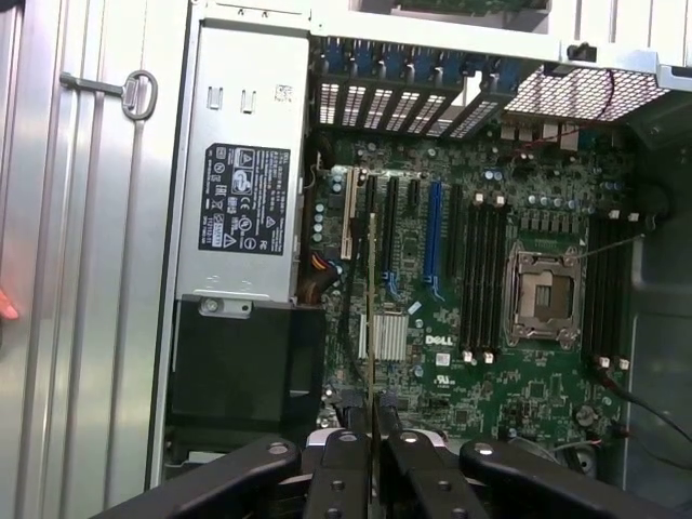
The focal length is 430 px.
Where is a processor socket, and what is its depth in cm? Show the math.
Pixel: (544, 281)
Endpoints: (540, 338), (546, 254)
Size in pixels = sqrt((546 - 540)^2 + (338 - 254)^2) = 84 px
True size ≈ 8.2 cm
Distance from the camera = focal length * true size / size in pixels = 430 * 8.2 / 84 = 42.0 cm
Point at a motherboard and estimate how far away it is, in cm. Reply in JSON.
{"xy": [483, 313], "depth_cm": 40.9}
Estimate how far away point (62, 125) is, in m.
0.405
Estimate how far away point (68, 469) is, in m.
0.401
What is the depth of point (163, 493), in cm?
8.0
